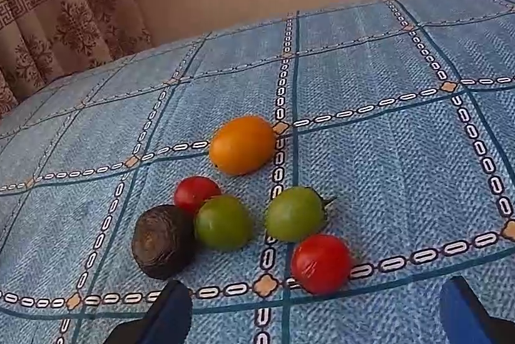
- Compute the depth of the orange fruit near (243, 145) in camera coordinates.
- 23.4 cm
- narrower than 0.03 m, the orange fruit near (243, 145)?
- Nope
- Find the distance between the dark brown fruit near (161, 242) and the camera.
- 19.0 cm
